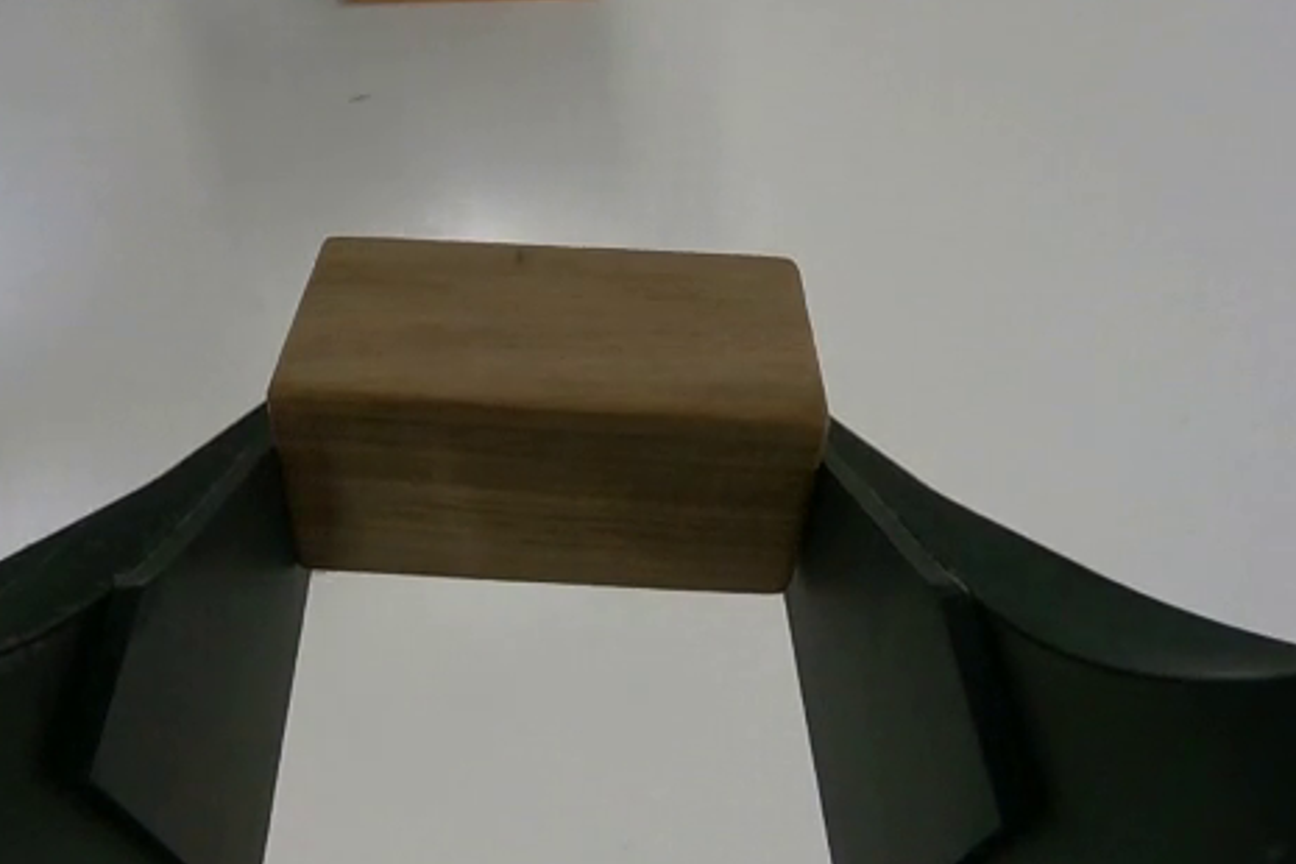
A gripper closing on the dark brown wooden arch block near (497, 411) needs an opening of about 4 cm.
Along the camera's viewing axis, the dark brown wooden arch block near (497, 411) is 12 cm out.
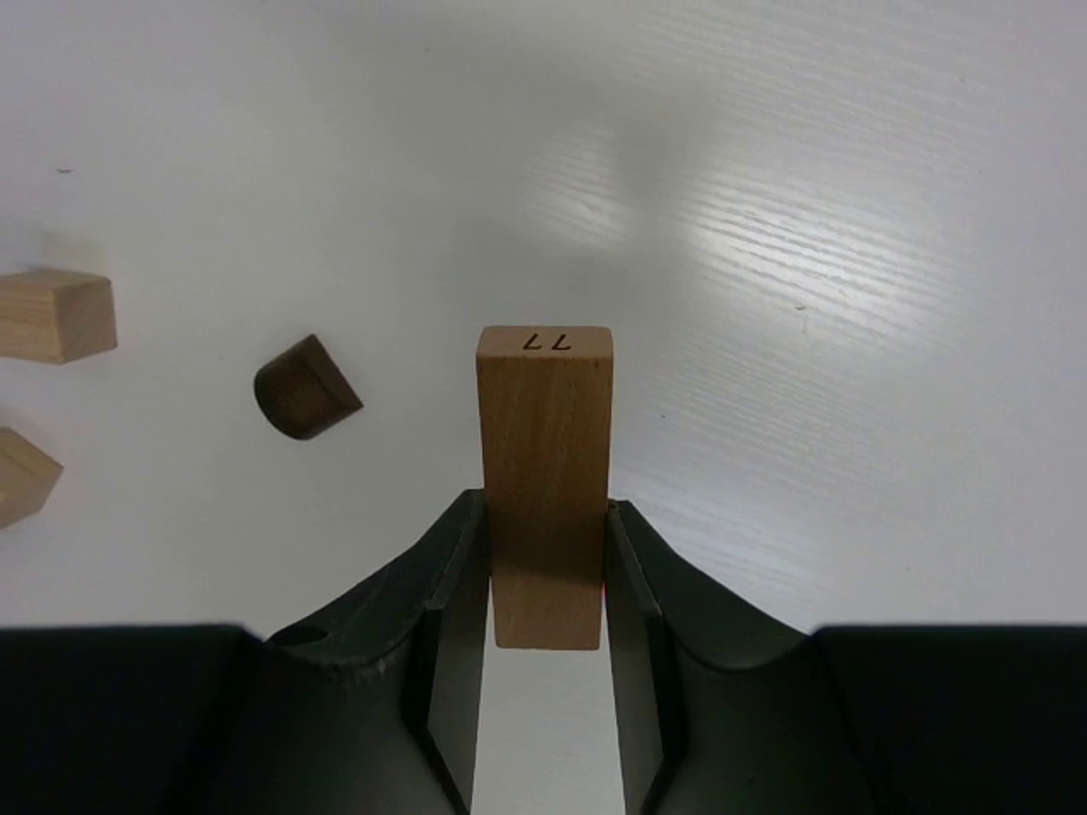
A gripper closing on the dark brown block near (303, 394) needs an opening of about 3 cm.
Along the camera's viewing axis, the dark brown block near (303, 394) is 26 cm out.
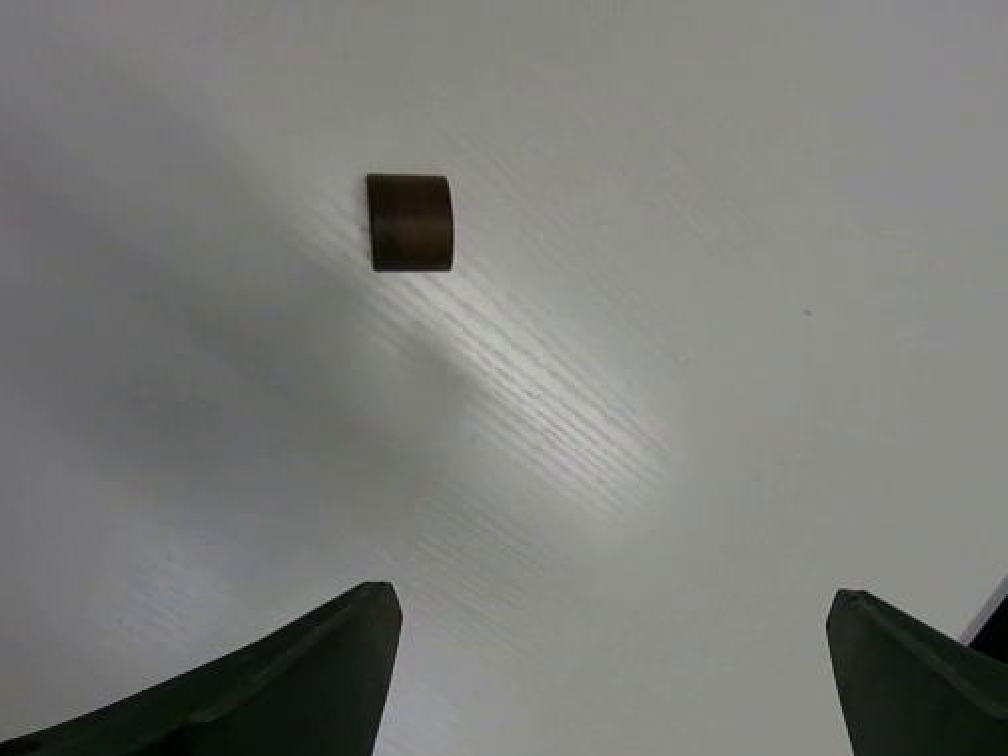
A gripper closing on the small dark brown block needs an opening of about 3 cm.
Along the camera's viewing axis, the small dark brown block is 29 cm out.
